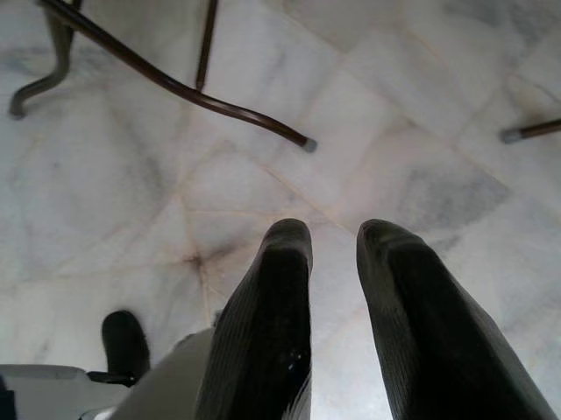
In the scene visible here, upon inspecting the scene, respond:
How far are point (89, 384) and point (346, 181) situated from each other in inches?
20.02

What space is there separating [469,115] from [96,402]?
783 millimetres

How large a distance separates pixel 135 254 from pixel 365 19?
0.73 meters

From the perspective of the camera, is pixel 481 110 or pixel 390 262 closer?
pixel 390 262

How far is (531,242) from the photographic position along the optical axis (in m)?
0.63

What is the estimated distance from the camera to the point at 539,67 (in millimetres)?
782

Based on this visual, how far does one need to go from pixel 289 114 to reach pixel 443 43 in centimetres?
42.0

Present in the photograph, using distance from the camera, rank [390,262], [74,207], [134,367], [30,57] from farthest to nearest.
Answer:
[30,57]
[74,207]
[134,367]
[390,262]

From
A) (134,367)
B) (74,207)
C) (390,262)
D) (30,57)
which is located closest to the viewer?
(390,262)

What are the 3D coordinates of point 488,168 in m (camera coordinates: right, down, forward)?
(0.395, -0.074, 0.667)

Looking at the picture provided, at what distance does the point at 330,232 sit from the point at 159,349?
14.95 inches

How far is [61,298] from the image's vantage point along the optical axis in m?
0.68

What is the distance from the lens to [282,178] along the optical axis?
693 millimetres

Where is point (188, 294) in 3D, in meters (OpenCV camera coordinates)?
(-0.171, 0.163, 0.662)

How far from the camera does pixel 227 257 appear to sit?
2.197 ft

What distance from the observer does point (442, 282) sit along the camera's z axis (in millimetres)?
64

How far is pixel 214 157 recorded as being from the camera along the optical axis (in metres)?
0.72

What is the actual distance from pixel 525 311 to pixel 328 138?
46.7cm

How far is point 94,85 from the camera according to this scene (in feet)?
2.70

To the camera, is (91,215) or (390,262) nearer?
(390,262)

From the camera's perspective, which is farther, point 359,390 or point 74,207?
point 74,207

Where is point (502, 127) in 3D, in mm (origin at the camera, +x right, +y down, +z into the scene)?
(440, -159, 697)

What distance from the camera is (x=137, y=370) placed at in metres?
0.60
